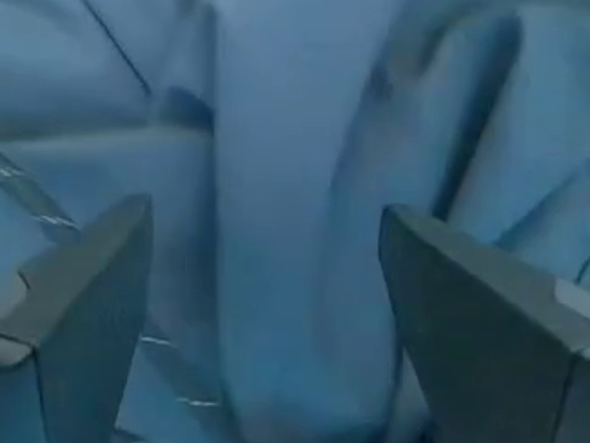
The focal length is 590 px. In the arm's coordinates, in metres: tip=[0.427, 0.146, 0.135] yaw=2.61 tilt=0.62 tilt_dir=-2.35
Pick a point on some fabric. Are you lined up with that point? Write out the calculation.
Fabric: pixel (269, 19)
Spot straight below the gripper: (206, 253)
Offset right in the image ≈ 0.013 m
Offset up in the image ≈ 0.066 m
Image right, in the arm's axes = (cos(yaw), sin(yaw)) = (cos(2.61), sin(2.61)) = (-0.862, 0.507)
Image up, in the arm's axes = (-sin(yaw), cos(yaw)) = (-0.507, -0.862)
Move = offset right * image right + offset up * image up = 0.013 * (-0.862, 0.507) + 0.066 * (-0.507, -0.862) = (-0.045, -0.050) m
Goal = tip + move = (0.427, 0.146) + (-0.045, -0.050) = (0.382, 0.096) m
Length of the move = sqrt((-0.045)^2 + (-0.050)^2) = 0.067 m
Lined up (within 0.02 m)? 0.067 >= 0.02, so no
